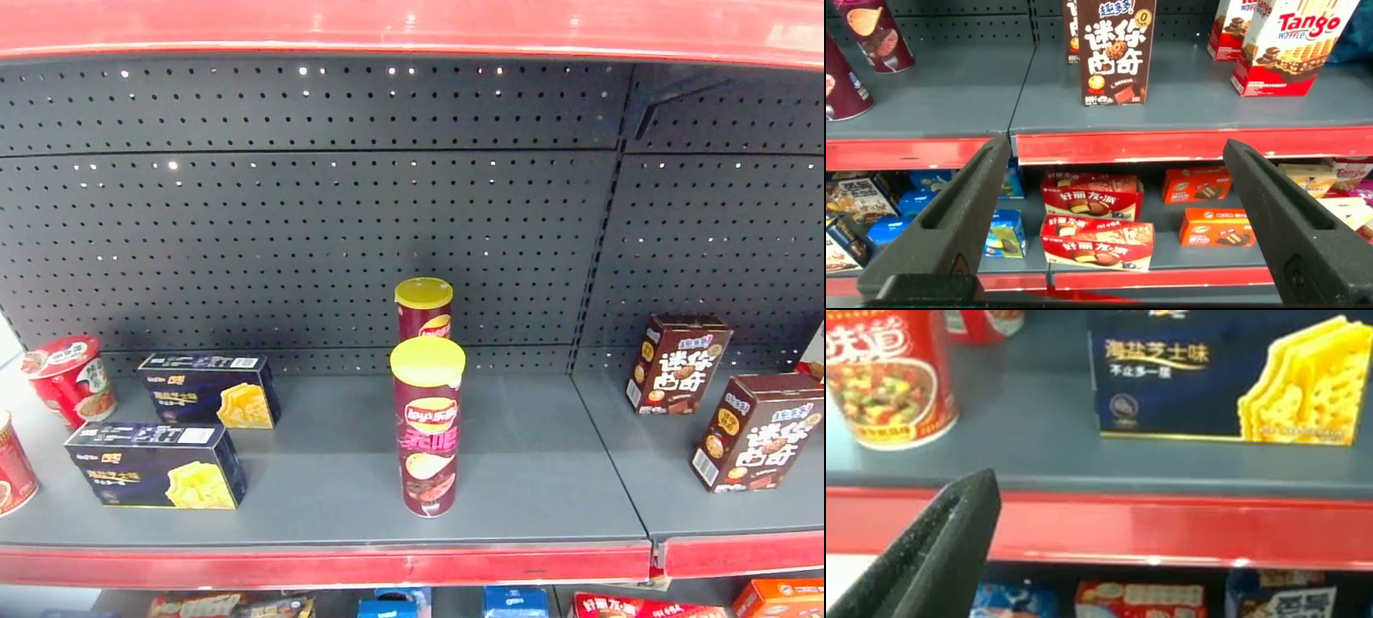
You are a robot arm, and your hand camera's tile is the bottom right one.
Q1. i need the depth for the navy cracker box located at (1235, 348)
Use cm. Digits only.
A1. 33.5

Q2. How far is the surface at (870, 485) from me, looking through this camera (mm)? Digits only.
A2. 373

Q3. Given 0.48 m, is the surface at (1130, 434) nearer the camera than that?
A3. Yes

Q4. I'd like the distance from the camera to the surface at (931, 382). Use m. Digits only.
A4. 0.376

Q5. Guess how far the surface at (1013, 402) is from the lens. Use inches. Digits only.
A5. 16.7

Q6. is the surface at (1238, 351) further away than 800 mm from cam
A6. No

